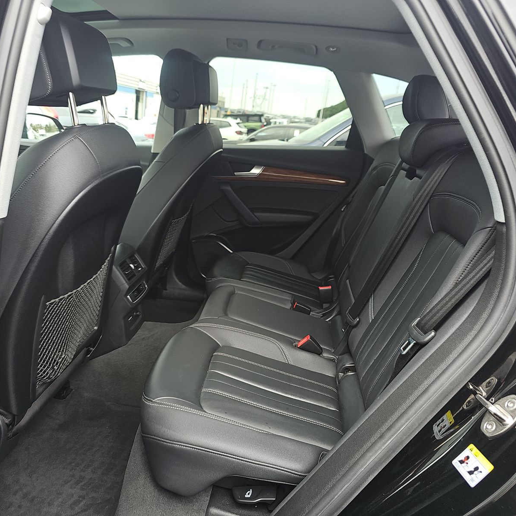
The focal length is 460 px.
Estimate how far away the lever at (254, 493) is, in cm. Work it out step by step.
Edge pixels: (232, 495), (276, 494)
Actual size ~ 10.1 cm
Apparent size = sqrt((276 - 232)**2 + (495 - 494)**2) = 44 px
Depth = focal length * actual size / apparent size = 460 * 10.1 / 44 = 105.6 cm
